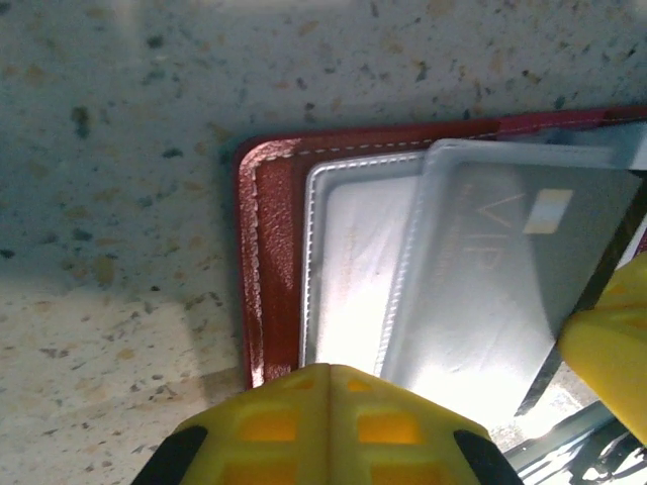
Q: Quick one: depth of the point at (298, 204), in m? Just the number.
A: 0.069
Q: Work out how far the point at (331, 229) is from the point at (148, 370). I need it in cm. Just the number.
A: 4.8
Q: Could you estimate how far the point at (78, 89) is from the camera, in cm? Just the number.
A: 5.3
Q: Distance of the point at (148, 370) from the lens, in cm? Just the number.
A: 8.1
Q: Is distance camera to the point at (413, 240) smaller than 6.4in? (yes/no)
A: yes
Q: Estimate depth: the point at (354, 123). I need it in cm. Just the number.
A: 7.4
